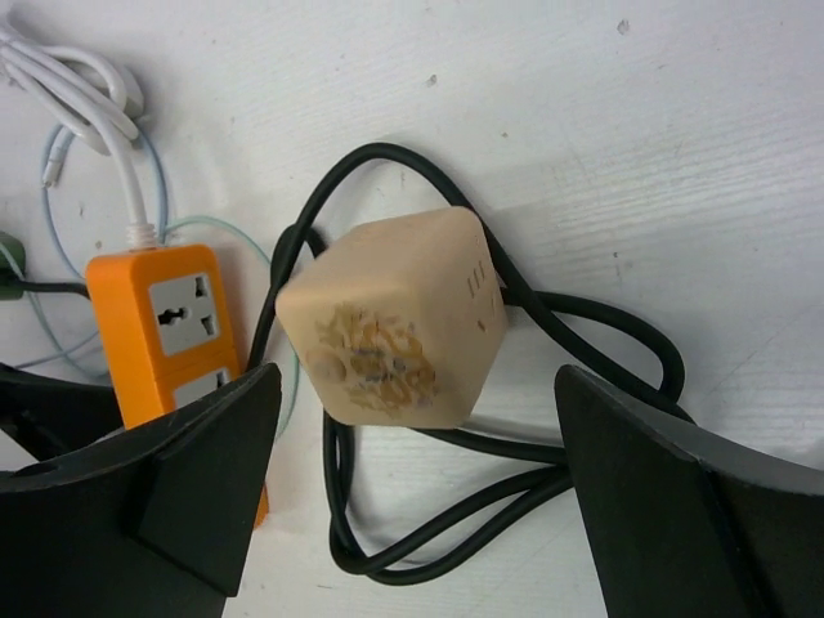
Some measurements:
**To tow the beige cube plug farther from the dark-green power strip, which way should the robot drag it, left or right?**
Right

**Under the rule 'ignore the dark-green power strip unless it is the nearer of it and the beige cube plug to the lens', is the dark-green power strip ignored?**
Yes

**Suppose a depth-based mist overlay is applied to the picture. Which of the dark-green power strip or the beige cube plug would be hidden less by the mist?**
The beige cube plug

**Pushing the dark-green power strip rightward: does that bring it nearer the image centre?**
Yes

